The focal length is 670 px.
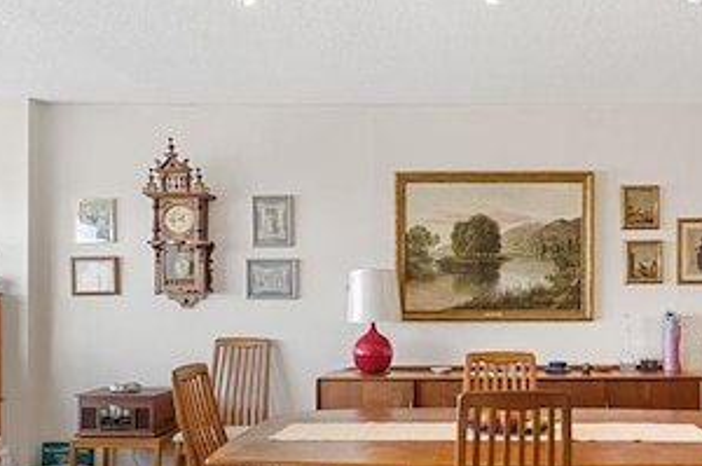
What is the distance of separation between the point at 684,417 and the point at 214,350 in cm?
312

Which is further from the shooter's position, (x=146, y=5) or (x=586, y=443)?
(x=146, y=5)

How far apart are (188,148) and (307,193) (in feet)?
2.87

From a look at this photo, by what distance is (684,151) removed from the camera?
14.4 feet

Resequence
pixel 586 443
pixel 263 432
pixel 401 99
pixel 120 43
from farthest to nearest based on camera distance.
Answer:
pixel 401 99 > pixel 120 43 > pixel 263 432 > pixel 586 443

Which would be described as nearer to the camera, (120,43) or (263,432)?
(263,432)

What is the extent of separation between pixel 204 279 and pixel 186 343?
18.3 inches

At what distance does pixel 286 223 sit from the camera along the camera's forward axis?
485 cm

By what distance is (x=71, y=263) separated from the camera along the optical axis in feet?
16.6

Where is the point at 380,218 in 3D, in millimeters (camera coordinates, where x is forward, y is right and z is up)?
(4746, 230, 88)

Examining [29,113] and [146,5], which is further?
[29,113]

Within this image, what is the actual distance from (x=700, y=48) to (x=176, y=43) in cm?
275

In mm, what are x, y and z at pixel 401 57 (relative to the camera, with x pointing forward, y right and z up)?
(3814, 303, 959)

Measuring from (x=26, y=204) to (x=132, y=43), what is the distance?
1.79m

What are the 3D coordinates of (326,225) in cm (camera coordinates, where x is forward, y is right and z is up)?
(482, -14, 4)

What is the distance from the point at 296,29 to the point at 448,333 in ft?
7.29

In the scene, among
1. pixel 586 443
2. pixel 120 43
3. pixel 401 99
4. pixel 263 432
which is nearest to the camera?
pixel 586 443

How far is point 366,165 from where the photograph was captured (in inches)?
189

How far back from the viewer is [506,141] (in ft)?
15.2

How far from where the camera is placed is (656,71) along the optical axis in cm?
380

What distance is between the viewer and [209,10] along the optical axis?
3.32 metres

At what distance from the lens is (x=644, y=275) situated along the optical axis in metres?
4.37

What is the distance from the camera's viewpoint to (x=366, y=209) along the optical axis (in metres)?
4.77
